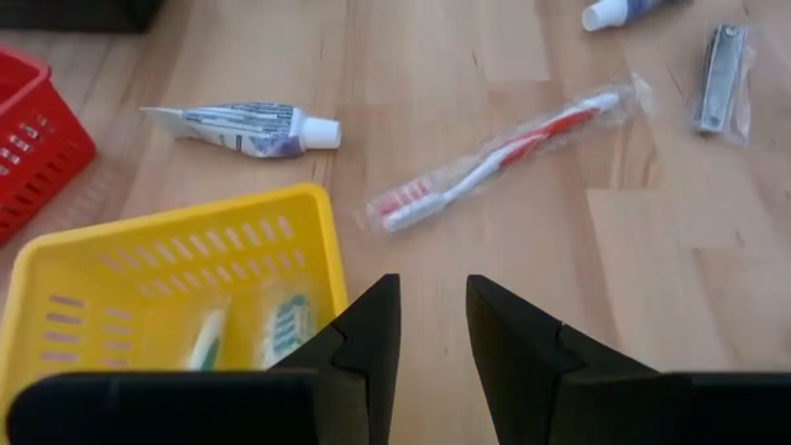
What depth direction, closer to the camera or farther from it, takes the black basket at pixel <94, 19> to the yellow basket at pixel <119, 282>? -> closer
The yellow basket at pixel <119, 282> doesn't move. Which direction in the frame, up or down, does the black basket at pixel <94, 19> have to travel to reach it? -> down
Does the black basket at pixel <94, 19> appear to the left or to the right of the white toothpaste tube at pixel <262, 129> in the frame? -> left
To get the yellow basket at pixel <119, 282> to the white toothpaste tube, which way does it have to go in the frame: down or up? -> up
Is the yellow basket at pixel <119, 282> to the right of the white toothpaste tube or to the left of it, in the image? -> left
